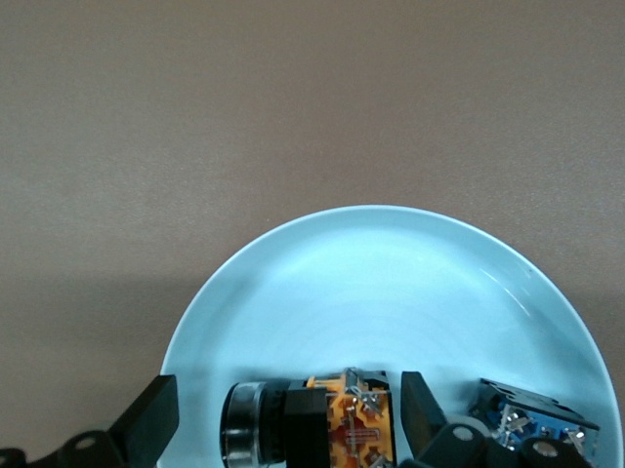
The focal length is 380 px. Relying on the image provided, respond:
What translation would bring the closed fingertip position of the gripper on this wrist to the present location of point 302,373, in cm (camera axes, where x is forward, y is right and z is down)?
(0.6, 0.4, -0.1)

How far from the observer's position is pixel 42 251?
0.19 metres

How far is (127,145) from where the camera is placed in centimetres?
18.9

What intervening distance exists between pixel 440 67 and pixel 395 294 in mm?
106

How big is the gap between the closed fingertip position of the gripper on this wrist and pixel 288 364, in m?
0.009

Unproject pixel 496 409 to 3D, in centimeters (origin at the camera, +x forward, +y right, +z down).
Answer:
(14.4, 7.0, 6.6)

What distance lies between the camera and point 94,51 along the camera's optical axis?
0.19 meters

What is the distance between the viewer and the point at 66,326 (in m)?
0.19

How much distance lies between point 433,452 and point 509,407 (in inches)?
2.45

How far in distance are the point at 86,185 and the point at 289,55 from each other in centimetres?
12.1

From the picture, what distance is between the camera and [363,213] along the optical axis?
0.519 feet

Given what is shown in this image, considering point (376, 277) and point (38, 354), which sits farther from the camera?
point (38, 354)

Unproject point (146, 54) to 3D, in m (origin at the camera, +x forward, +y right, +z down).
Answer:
(0.190, -0.086, -0.094)

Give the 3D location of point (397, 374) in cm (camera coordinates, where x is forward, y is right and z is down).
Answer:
(16.6, 3.6, 6.0)

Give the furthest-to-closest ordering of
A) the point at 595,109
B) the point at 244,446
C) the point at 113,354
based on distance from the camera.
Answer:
1. the point at 113,354
2. the point at 595,109
3. the point at 244,446

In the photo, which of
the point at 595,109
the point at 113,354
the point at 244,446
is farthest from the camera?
the point at 113,354

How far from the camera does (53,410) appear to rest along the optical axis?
18.7 centimetres

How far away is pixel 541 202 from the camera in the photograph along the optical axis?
165 mm

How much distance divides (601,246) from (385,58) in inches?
4.99

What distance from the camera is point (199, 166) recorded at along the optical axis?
0.18m

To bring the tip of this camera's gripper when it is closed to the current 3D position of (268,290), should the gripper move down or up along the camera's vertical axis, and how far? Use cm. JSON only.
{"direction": "up", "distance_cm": 3.9}

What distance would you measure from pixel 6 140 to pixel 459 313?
243 millimetres

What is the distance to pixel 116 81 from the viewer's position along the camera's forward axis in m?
0.19

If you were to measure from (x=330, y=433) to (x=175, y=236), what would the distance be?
0.372ft

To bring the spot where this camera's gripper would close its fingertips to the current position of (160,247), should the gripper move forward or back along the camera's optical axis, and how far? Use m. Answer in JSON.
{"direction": "forward", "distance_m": 0.021}

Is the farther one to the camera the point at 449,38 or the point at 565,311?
the point at 449,38
